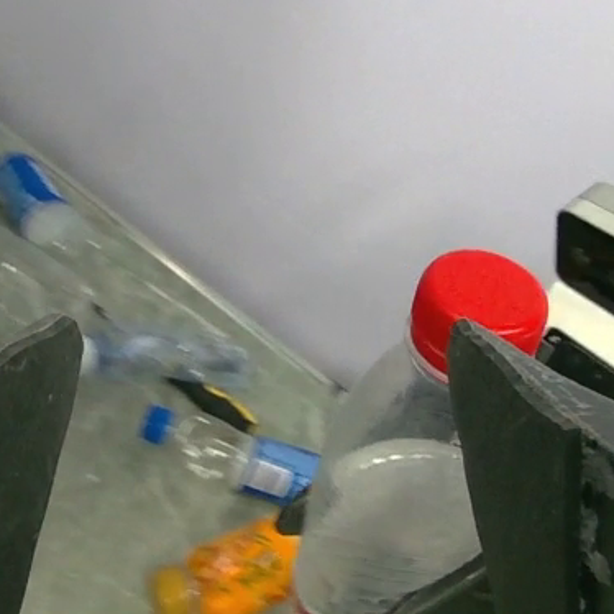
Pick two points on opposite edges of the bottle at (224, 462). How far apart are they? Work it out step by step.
Physical size ≈ 4.8 cm
Edges: (218, 480), (235, 430)
Size in pixels = √((235 − 218)² + (480 − 430)²) = 53 px
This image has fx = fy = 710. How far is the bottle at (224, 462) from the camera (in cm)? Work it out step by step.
Depth = focal length × physical size ÷ size in pixels = 710 × 4.8 ÷ 53 = 64.3 cm
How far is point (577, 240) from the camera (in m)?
0.27
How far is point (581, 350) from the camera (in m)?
0.27
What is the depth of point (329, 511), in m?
0.25
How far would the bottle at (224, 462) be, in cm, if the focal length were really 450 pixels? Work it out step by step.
Depth = focal length × physical size ÷ size in pixels = 450 × 4.8 ÷ 53 = 40.8 cm
